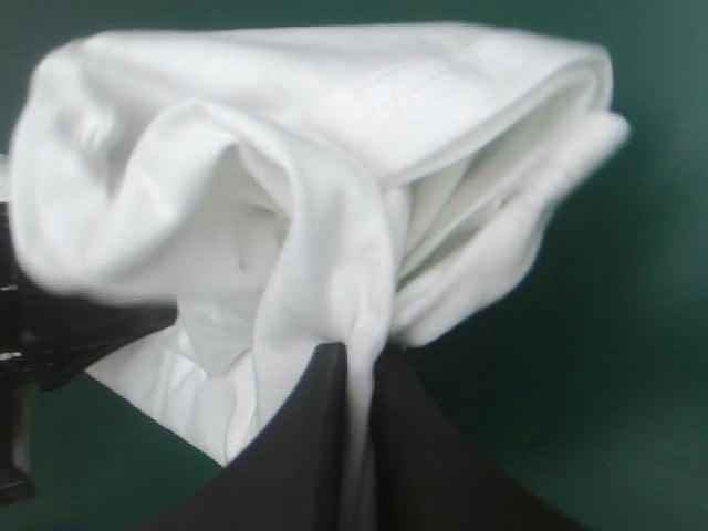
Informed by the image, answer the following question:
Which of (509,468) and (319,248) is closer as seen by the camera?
(319,248)

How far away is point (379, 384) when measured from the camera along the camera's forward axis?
99mm

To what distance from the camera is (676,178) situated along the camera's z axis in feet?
0.536

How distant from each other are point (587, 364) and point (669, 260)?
4.2 cm

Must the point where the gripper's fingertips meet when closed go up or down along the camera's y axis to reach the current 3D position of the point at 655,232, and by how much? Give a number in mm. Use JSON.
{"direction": "up", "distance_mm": 34}

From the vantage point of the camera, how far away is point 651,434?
172 mm

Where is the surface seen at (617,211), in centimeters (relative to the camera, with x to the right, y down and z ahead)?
(8.4, -0.9, 17.4)

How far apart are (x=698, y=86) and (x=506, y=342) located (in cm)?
10.1

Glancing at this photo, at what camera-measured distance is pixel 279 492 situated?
0.218ft

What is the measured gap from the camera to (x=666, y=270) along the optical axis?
0.547 feet

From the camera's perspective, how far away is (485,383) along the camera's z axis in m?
0.205

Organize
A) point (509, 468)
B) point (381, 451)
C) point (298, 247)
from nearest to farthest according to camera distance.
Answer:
point (381, 451)
point (298, 247)
point (509, 468)

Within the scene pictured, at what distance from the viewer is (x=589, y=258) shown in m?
0.180

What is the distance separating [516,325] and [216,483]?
0.149m

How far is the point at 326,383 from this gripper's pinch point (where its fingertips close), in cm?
2.6

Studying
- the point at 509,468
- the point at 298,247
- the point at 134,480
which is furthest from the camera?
the point at 134,480

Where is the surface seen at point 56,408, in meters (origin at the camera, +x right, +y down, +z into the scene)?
(-0.225, 0.129, 0.420)

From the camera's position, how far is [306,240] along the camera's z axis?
0.392ft

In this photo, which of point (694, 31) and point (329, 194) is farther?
point (694, 31)

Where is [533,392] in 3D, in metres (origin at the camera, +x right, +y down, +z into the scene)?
(0.064, 0.054, 0.194)

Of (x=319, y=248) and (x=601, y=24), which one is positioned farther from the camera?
(x=601, y=24)

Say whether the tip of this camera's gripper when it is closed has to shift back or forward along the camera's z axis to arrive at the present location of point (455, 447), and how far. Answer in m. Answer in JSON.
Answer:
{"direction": "back", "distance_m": 0.043}

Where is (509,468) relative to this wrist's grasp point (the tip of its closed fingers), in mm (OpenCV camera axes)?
(55, 51, 78)

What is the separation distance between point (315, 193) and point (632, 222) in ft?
0.358

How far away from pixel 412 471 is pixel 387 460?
0.033 ft

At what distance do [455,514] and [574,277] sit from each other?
0.452 feet

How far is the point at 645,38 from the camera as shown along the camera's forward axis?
6.51 inches
